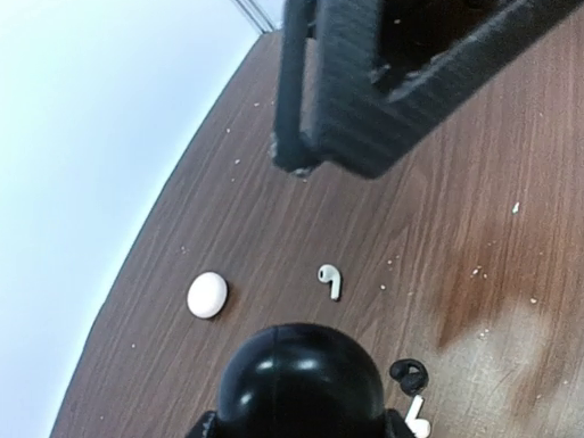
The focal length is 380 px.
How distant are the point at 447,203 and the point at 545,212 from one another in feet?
0.274

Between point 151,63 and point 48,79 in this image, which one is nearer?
point 48,79

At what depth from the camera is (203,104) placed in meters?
0.681

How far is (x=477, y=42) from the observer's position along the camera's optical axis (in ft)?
0.221

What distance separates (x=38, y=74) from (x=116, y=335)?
402 mm

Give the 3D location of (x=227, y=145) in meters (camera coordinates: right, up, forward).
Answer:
(-0.096, 0.110, 0.556)

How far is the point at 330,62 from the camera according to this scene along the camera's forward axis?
6.8cm

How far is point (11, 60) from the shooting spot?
42.5cm

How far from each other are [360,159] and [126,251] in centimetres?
58.1

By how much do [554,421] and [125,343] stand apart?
480 mm

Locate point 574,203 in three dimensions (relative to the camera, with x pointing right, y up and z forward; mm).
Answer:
(212, 14, 235)

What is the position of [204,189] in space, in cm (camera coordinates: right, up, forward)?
(-12.3, 4.2, 52.8)

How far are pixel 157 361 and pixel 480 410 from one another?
13.59 inches

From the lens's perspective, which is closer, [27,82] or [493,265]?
[493,265]

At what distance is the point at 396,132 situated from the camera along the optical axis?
0.073m

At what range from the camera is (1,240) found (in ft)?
1.450

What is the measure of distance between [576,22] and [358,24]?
1.401ft

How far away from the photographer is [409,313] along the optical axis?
27.5 cm

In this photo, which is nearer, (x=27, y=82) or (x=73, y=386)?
(x=27, y=82)

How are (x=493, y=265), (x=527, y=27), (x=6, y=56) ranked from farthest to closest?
(x=6, y=56), (x=493, y=265), (x=527, y=27)

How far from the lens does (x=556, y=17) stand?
2.45 inches

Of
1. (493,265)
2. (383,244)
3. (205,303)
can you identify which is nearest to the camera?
(493,265)

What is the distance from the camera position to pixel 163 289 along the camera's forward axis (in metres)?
0.466
